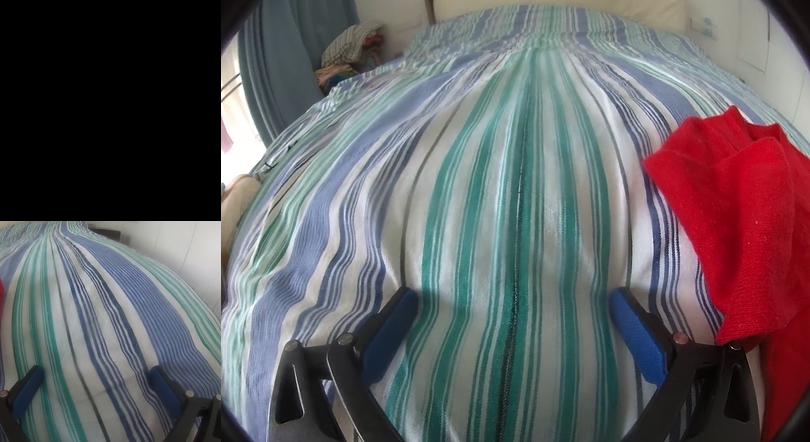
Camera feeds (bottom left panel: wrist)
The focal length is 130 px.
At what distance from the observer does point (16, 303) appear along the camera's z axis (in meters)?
0.12

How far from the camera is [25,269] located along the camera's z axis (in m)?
0.17

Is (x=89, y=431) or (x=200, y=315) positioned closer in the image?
(x=89, y=431)

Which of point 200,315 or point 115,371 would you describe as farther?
point 200,315

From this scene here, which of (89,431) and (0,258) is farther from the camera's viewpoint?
(0,258)

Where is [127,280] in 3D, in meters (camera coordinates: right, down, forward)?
(0.025, -0.072, 0.165)

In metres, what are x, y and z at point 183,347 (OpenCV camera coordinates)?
(0.076, 0.016, 0.113)

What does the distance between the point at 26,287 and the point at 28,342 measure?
3.70 inches

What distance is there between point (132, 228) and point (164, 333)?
5.406 feet

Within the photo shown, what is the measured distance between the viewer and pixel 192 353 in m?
0.11

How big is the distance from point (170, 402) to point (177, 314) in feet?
0.36

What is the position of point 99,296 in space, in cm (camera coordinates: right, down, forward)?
(-1.2, -3.9, 13.8)

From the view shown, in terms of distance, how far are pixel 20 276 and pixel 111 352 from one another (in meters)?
0.19

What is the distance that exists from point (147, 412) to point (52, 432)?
0.07 metres

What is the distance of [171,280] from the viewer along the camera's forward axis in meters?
0.19

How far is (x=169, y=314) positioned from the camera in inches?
5.36

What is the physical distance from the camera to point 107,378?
0.09 metres

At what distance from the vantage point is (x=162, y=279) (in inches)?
7.26

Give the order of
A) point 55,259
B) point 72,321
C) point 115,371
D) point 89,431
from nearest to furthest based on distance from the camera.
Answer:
1. point 89,431
2. point 115,371
3. point 72,321
4. point 55,259

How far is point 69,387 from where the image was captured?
0.262 feet

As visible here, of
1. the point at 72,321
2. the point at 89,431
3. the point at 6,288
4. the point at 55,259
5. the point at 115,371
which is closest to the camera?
the point at 89,431

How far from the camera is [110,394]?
0.08 meters

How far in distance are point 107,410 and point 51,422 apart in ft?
0.14
